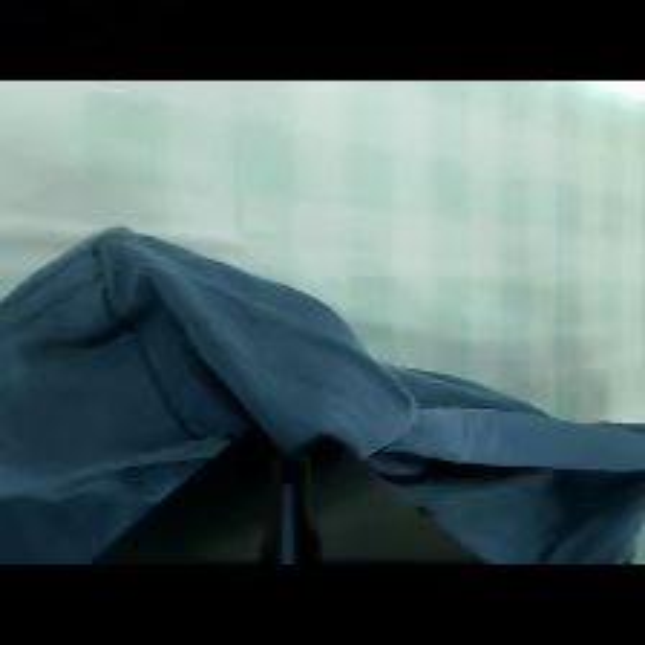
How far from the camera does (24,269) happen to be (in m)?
0.284

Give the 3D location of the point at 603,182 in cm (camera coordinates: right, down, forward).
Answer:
(26.1, -13.0, 59.6)

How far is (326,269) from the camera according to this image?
1.281 feet

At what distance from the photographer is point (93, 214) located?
11.87 inches

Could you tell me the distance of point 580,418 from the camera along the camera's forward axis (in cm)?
57.3

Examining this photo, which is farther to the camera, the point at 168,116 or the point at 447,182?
the point at 447,182

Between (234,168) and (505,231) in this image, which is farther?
(505,231)

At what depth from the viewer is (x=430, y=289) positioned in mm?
449

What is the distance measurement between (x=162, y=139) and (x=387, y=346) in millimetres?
182

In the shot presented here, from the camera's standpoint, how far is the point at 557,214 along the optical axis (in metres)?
0.548

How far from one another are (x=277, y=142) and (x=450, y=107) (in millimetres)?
153

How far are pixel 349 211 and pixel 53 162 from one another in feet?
0.570

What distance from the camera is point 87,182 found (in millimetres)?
300

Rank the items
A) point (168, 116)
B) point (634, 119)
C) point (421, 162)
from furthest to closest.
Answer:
point (634, 119)
point (421, 162)
point (168, 116)

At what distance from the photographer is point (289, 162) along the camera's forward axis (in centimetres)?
37.2

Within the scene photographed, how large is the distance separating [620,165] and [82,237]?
1.656 ft

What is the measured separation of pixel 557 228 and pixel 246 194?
30.3 centimetres

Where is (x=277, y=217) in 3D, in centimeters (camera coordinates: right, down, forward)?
(-1.2, -6.2, 36.8)

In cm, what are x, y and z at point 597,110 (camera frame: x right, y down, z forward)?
(25.1, -18.9, 58.4)

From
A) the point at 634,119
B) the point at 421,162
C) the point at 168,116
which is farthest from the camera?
the point at 634,119

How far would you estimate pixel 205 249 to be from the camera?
0.339 m

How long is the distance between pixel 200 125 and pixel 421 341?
0.643 feet

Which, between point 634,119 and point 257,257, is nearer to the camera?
point 257,257
